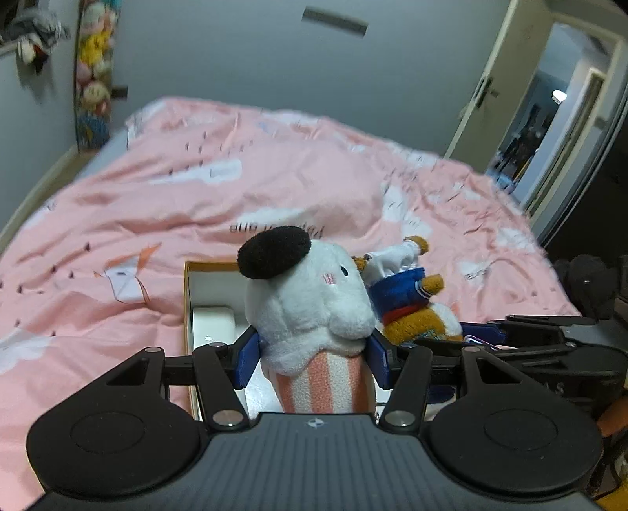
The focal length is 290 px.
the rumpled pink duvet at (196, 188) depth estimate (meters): 0.50
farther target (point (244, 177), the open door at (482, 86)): open door at (482, 86)
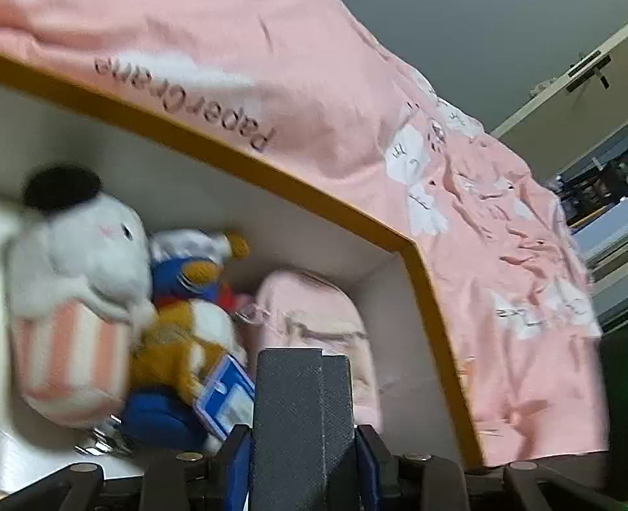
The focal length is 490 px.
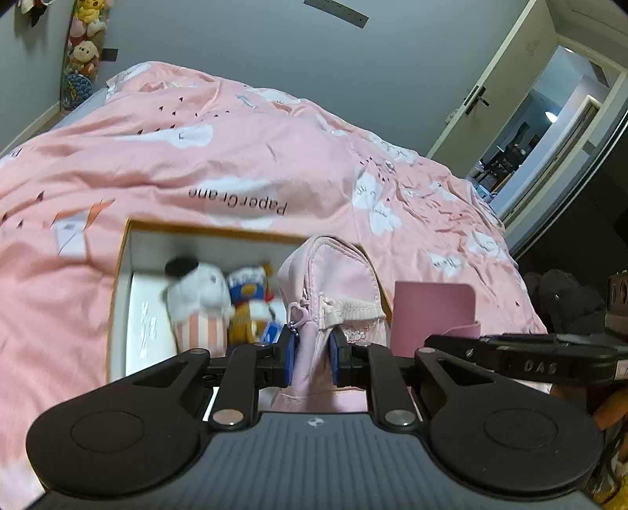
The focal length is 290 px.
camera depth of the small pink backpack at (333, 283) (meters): 0.16
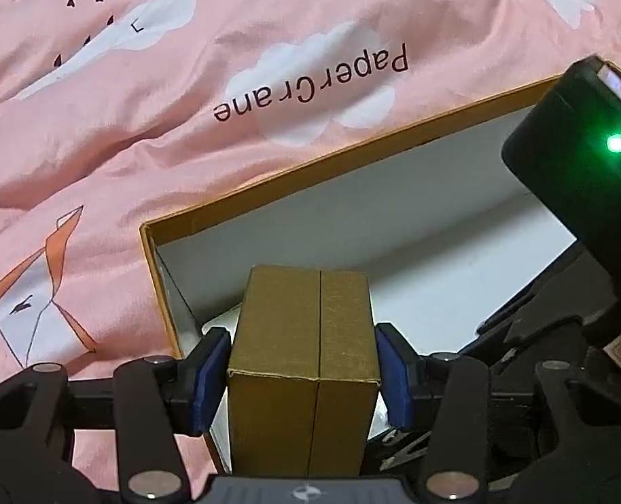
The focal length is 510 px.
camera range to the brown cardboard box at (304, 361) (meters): 0.12
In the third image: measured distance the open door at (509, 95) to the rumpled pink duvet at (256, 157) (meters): 2.22
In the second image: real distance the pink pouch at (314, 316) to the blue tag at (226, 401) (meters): 0.10
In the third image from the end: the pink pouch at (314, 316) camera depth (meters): 0.30
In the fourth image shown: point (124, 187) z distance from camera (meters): 0.34
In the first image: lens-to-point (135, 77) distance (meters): 1.33
